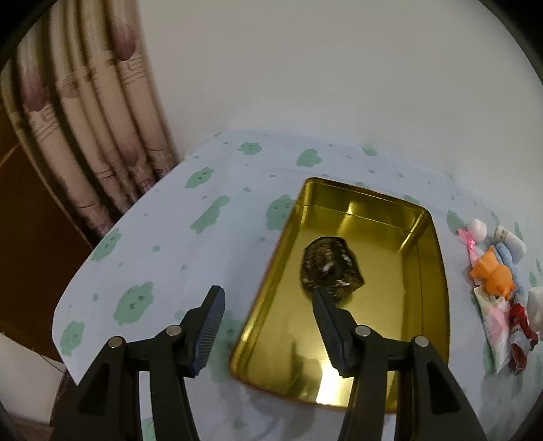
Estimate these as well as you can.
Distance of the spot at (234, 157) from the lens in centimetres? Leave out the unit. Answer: 38.4
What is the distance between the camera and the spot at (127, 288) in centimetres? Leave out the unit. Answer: 20.5
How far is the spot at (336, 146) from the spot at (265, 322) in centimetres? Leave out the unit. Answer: 37.2
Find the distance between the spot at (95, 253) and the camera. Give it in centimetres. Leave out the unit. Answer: 24.0
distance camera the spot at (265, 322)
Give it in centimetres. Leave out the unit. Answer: 18.3
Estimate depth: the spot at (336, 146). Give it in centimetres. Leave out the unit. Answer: 39.9
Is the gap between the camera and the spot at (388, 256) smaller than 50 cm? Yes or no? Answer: yes
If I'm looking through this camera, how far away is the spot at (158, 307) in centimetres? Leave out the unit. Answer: 19.2
